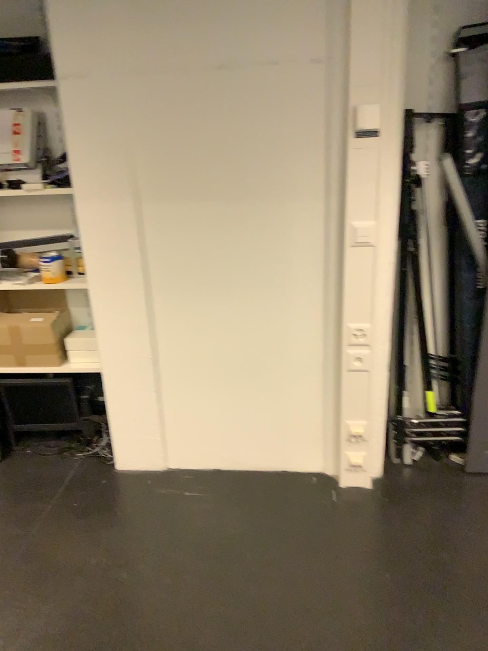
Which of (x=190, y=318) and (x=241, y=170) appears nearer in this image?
(x=241, y=170)

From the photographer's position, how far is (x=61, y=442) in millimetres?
2713

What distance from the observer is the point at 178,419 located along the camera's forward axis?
2398 millimetres

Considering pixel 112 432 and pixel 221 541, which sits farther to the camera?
pixel 112 432

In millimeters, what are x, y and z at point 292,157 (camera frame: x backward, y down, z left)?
(-1949, -581, -179)

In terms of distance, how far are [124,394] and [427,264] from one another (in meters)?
1.44

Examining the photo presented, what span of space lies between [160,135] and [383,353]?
3.84 ft

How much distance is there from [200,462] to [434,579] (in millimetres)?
1080

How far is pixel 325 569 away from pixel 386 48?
1.78 metres

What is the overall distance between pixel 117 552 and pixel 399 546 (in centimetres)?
104

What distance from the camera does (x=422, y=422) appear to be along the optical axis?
259 centimetres

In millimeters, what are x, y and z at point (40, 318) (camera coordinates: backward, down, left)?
(-2482, -2, 931)

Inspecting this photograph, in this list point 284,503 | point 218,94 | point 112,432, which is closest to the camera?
point 218,94

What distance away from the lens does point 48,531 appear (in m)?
2.12

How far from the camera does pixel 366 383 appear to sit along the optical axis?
7.17ft

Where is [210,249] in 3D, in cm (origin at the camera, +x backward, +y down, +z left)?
(-211, -27, 12)

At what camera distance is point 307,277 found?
210 centimetres

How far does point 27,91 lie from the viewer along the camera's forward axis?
226cm

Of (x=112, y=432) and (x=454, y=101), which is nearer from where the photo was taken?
(x=454, y=101)

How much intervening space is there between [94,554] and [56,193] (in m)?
1.43

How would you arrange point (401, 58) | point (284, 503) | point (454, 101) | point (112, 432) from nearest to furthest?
point (401, 58) < point (454, 101) < point (284, 503) < point (112, 432)

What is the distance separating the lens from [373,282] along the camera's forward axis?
78.3 inches

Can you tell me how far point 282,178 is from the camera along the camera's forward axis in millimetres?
1980
